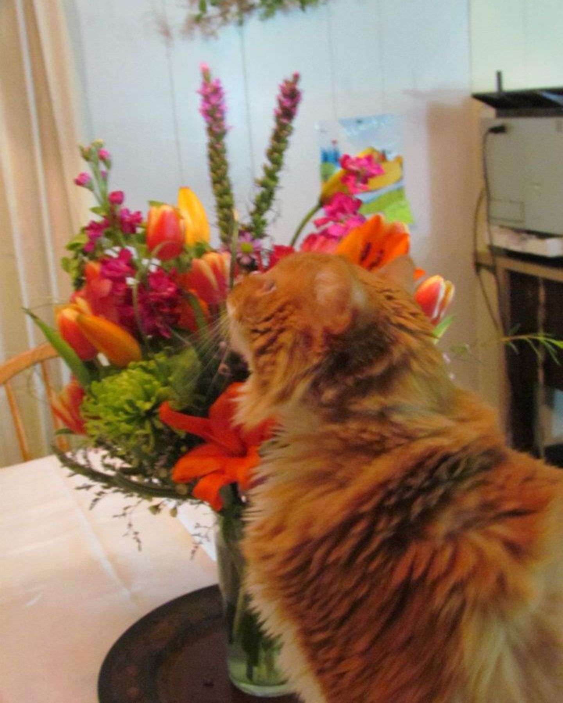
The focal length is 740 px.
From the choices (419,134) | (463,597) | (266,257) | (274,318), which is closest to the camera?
(463,597)

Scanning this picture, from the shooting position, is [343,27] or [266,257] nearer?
[266,257]

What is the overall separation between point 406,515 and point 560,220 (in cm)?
181

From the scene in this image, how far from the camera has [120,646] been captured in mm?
938

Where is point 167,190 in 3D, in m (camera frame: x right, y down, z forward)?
(-0.33, -0.47, 2.16)

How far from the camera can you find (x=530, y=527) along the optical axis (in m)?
0.56

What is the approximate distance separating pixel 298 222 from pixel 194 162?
380 millimetres

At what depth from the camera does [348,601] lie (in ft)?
1.91

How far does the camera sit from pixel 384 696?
558 mm

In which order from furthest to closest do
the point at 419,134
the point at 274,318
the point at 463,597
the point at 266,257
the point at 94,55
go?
the point at 419,134 → the point at 94,55 → the point at 266,257 → the point at 274,318 → the point at 463,597

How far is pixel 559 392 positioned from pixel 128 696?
2.15m

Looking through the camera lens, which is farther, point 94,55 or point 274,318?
point 94,55

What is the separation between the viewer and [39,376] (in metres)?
1.90

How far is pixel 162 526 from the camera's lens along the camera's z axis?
1.26 metres

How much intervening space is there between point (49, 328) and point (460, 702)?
1.74 feet

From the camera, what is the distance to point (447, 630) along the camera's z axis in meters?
0.55

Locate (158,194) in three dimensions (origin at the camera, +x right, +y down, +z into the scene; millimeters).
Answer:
(-358, -458, 2150)

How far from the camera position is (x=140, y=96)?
6.79 ft

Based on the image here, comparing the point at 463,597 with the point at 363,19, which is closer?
the point at 463,597

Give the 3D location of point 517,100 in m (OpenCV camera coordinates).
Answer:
(0.71, -0.76, 2.22)

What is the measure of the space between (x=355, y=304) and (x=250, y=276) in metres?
0.16

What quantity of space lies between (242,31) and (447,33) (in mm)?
729

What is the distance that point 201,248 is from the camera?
782mm
